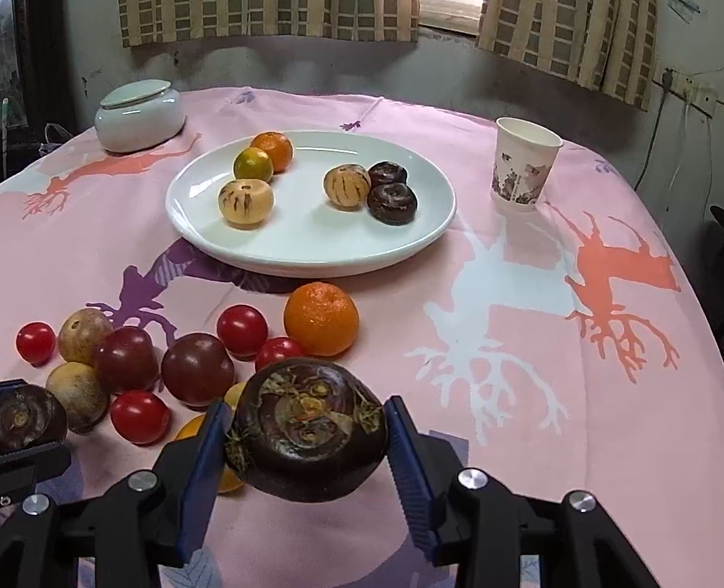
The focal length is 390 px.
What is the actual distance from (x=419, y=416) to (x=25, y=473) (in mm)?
193

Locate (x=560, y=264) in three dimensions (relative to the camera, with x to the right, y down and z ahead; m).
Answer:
(0.176, -0.027, 0.307)

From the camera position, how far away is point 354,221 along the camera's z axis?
12.86 inches

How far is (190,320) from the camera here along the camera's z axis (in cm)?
23.6

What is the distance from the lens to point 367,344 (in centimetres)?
23.8

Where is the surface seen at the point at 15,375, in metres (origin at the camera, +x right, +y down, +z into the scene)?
(-0.238, 0.056, 0.182)

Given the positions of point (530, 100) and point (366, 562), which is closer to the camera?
point (366, 562)

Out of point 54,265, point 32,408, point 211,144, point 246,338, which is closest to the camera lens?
point 32,408

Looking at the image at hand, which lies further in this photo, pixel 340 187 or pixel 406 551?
pixel 340 187

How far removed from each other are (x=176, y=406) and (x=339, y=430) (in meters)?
0.137

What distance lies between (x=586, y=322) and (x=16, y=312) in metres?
0.453

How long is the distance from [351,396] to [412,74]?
3.397 feet

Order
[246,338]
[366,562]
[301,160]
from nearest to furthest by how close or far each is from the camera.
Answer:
[366,562]
[246,338]
[301,160]

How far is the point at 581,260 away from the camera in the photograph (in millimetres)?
312

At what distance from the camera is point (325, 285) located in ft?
0.749

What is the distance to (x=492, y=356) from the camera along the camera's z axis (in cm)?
23.5

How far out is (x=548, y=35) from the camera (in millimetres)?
645

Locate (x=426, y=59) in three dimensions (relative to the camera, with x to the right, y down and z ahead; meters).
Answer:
(0.192, -0.623, 0.882)

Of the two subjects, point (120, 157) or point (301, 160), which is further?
point (120, 157)

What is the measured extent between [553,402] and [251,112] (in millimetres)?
538

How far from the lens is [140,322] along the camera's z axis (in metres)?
0.231

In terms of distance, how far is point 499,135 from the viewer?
13.50 inches

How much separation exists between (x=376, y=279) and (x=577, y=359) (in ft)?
0.515
